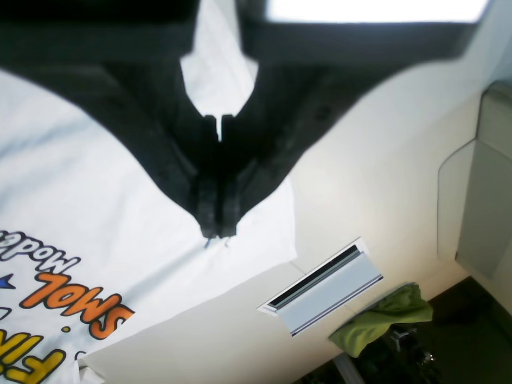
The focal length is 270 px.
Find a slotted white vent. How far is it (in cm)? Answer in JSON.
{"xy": [323, 288], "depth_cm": 64.6}
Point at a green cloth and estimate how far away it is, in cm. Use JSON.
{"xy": [382, 318], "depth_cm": 89.1}
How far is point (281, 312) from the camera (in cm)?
65.7
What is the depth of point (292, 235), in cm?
44.4
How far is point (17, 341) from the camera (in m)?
0.334
